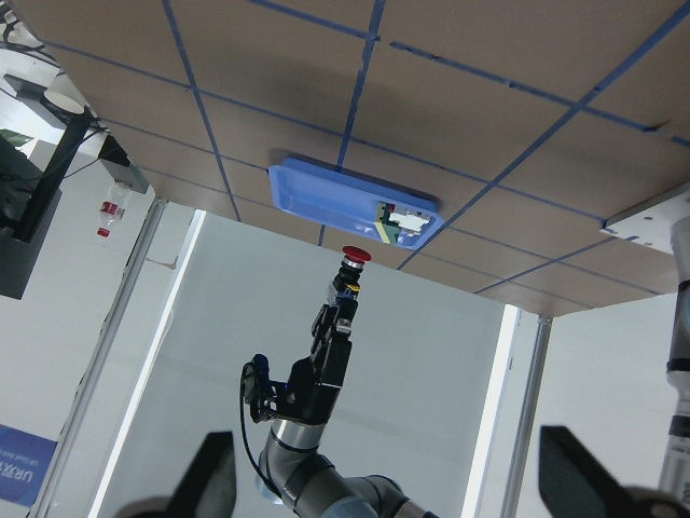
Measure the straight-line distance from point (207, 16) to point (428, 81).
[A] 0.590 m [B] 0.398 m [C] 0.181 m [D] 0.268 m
[D]
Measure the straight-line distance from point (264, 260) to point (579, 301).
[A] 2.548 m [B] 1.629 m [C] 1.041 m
[B]
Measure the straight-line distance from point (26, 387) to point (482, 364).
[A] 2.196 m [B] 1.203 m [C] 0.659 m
[A]
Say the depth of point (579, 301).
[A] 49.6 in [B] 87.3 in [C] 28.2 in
[A]
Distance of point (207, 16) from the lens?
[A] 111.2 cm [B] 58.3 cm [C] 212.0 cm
[B]
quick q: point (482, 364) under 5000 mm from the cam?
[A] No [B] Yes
[B]
